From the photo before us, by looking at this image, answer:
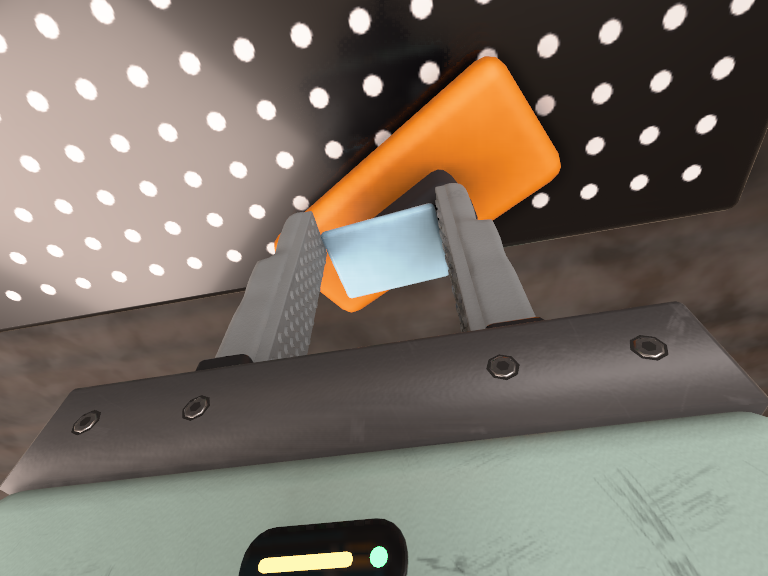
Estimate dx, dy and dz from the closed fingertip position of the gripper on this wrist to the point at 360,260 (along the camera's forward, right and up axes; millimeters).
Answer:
(6, -7, -14)

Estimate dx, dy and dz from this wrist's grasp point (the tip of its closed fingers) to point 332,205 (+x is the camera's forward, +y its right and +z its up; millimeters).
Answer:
(24, -21, 11)

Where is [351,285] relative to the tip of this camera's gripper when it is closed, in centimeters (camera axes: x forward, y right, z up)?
(1.4, -1.1, -2.4)

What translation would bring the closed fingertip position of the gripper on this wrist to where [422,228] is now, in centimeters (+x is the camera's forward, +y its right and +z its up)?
(-0.3, 1.7, -0.3)

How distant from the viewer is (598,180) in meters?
0.18

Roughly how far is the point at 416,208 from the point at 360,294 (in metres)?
0.05

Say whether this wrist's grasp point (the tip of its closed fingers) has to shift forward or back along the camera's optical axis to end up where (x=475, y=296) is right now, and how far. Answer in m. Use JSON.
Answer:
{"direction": "back", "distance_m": 0.058}

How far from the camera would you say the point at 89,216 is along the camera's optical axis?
19.6 centimetres

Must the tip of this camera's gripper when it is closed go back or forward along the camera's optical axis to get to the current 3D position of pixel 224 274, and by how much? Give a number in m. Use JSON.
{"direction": "forward", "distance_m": 0.069}

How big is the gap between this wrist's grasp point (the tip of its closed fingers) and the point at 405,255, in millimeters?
17

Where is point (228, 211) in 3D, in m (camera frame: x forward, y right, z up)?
(0.195, -0.077, 0.038)

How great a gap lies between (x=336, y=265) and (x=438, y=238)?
42mm

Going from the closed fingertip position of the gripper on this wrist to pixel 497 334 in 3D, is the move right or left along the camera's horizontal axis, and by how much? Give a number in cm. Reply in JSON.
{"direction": "right", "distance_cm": 2.1}

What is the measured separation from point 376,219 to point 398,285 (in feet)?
0.10

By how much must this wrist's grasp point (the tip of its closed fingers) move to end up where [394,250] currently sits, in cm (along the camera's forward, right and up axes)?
(0.4, 0.6, -1.1)

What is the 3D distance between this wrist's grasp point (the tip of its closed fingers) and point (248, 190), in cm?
7.6

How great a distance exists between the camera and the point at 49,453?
0.07 m

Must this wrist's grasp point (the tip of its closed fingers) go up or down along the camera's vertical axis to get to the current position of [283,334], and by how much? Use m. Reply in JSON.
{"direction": "down", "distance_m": 0.037}

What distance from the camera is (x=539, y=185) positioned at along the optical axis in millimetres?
169

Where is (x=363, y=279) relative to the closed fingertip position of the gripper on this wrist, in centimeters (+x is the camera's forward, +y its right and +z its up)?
(1.3, -0.6, -2.2)
